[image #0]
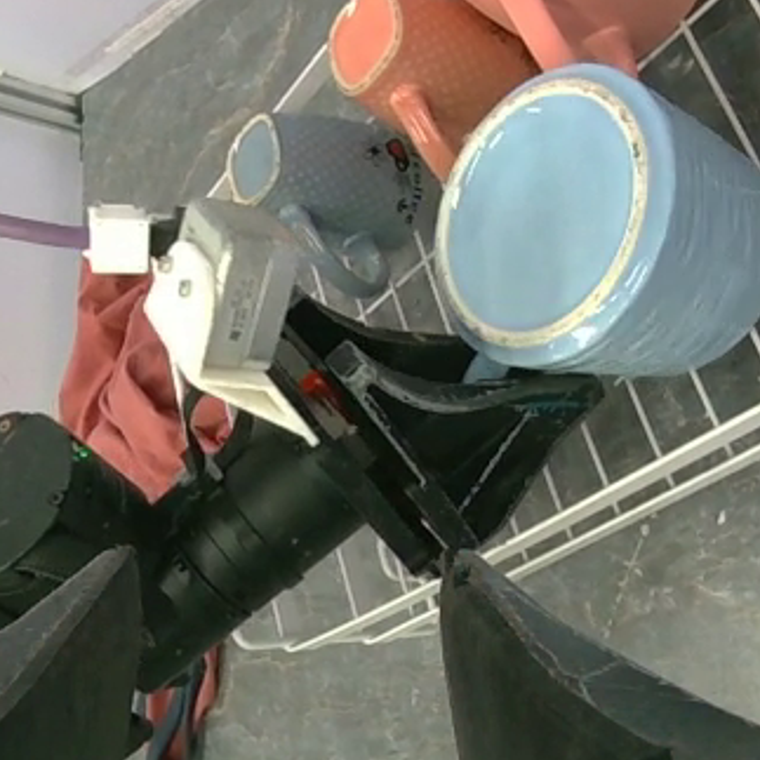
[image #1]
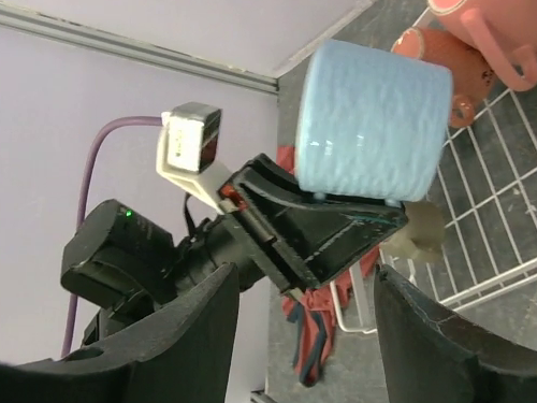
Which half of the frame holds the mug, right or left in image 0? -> right
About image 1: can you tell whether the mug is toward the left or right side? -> right
